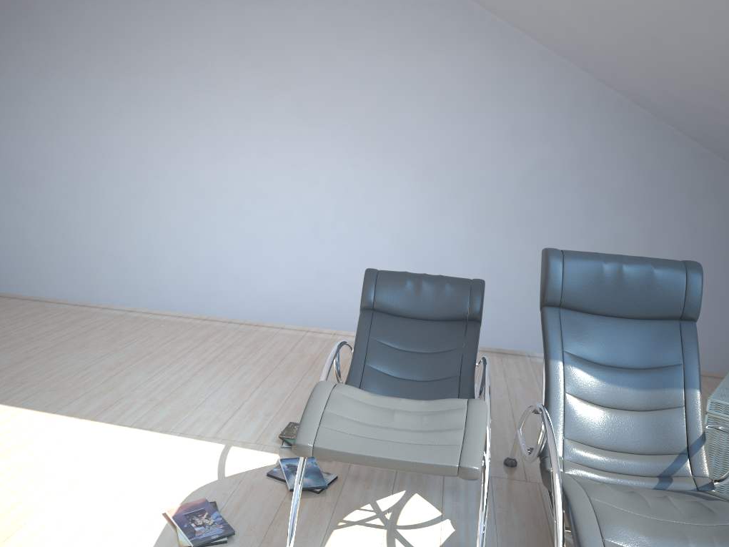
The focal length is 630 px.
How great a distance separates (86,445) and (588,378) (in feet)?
8.55

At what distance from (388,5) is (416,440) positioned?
13.6 feet

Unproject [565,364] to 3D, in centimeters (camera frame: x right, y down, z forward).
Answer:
(93, 42, 292)

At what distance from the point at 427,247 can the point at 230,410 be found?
236 cm

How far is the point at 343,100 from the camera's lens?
17.8 feet

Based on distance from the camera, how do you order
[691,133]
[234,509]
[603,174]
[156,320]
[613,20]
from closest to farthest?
1. [234,509]
2. [613,20]
3. [691,133]
4. [603,174]
5. [156,320]

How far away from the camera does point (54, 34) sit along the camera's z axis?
5.72 meters

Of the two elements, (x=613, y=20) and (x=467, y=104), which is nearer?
(x=613, y=20)

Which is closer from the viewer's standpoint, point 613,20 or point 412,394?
point 412,394

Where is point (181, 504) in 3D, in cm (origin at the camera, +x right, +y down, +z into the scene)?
(-84, 106, 292)

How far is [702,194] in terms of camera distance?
5.14 metres

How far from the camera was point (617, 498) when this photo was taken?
7.31 ft

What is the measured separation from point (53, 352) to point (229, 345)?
1326 mm

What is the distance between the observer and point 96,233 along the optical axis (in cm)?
599

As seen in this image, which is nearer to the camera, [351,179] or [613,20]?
[613,20]

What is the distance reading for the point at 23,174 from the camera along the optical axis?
6002 millimetres

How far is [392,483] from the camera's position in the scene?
3.25 metres

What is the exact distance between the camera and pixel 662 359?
2.92 metres

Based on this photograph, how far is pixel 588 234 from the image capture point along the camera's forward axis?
533cm

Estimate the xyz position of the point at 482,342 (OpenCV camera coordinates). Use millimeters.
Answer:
(1044, 615, 5625)

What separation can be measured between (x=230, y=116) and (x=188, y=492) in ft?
11.7

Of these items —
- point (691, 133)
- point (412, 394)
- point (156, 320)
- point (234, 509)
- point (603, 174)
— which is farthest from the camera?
point (156, 320)

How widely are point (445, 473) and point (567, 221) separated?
3755 mm
